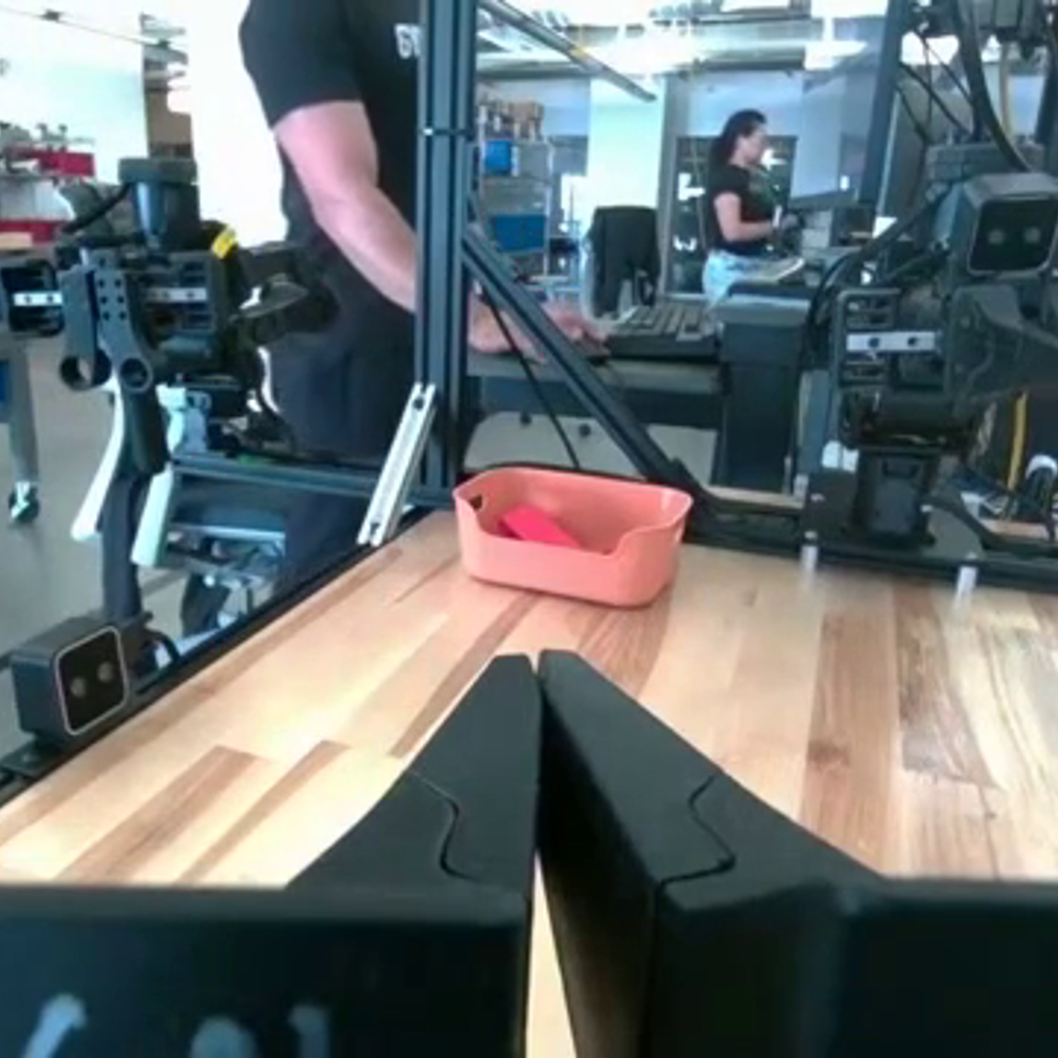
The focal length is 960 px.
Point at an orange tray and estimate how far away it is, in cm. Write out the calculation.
Location: (586, 498)
Endpoints: (456, 515), (676, 552)
Apparent span = √((676 − 456)² + (552 − 515)²) = 223 px
True span ≈ 15.4 cm
Distance = focal length × true span / apparent span = 960 × 15.4 / 223 = 66.3 cm
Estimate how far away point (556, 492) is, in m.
0.740
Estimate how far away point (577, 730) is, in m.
0.083
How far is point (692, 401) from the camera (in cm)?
124.1
